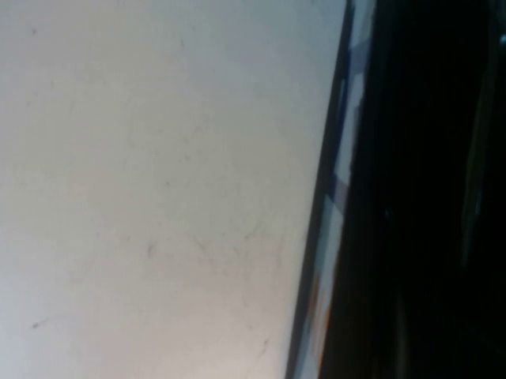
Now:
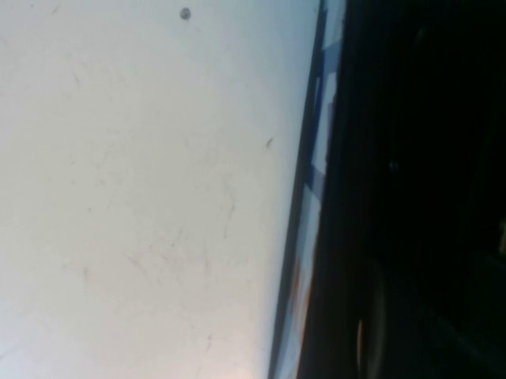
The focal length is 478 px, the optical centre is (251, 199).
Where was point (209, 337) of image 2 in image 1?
[265, 342]
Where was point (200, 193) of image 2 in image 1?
[286, 187]
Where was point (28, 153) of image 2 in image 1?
[116, 115]
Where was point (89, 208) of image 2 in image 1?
[168, 184]
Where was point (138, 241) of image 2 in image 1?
[211, 227]
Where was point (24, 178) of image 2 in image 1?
[106, 140]
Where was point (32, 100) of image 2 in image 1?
[131, 60]
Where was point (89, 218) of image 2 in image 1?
[165, 194]
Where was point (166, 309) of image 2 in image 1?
[226, 303]
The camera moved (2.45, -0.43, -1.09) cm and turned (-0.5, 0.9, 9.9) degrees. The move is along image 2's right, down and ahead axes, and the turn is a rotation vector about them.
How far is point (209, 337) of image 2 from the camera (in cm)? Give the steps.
Match in image 1: (265, 342)
Lens distortion: small
Without the rotation = (265, 342) rotated by (0.5, -0.9, -9.9) degrees = (281, 334)
Shift in x = 281 - 209 = 72 px
Pixels from centre = 281 - 251 = 30 px
Depth = (focal length * move right - pixels from centre * move ahead) / shift = (478 * 2.45 - 30 * (-1.09)) / 72 = (1171.1 - (-32.7)) / 72 = 1203.8 / 72 = 16.7 cm
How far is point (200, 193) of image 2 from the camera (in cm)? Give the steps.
Match in image 1: (286, 187)
Lens distortion: small
Without the rotation = (286, 187) rotated by (0.5, -0.9, -9.9) degrees = (276, 178)
Shift in x = 276 - 200 = 76 px
Pixels from centre = 276 - 251 = 25 px
Depth = (focal length * move right - pixels from centre * move ahead) / shift = (478 * 2.45 - 25 * (-1.09)) / 76 = (1171.1 - (-27.25)) / 76 = 1198.35 / 76 = 15.8 cm
